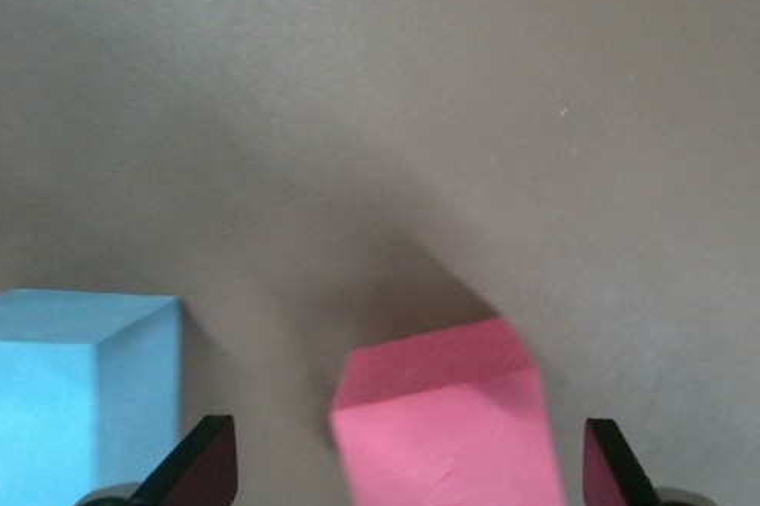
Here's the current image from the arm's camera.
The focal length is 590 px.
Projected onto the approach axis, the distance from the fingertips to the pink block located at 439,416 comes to 0.006m.
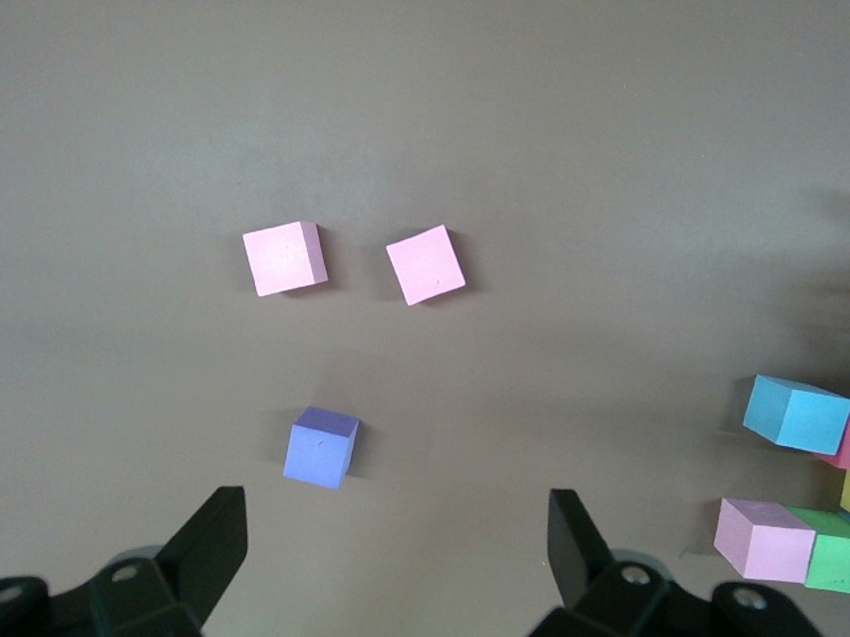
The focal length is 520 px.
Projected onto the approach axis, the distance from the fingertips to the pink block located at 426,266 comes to 0.346m.
